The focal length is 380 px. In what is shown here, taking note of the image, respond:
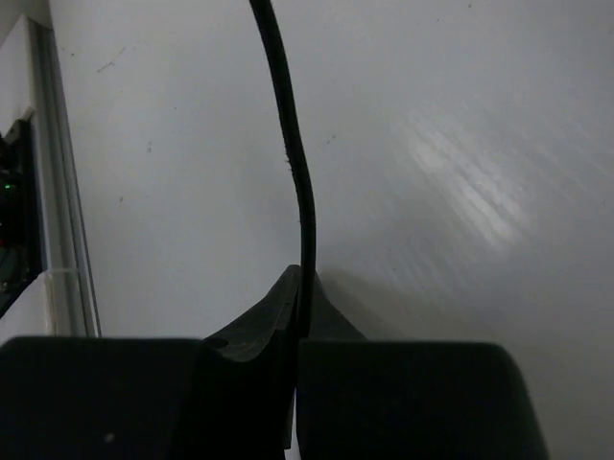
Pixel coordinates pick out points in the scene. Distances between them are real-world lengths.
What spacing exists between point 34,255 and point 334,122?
27.7 centimetres

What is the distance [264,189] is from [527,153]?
4.36 inches

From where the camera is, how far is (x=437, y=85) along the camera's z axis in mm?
143

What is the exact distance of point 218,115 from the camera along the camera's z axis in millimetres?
214

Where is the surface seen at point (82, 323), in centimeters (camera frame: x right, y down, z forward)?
(-16.1, 6.7, 25.8)

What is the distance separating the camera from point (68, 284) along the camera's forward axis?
0.911ft

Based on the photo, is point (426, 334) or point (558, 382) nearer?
point (558, 382)

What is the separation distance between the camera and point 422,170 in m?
0.139

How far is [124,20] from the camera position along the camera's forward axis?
0.315 m

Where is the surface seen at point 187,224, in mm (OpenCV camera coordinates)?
(-70, -1, 207)

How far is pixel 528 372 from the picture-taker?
0.351 ft

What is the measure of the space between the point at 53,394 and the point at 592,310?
0.122 m

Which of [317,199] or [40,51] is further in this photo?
[40,51]

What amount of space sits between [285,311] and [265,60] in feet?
0.510

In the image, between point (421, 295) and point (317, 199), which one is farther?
point (317, 199)

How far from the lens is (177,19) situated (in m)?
0.266

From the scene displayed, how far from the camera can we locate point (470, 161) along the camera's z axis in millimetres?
130
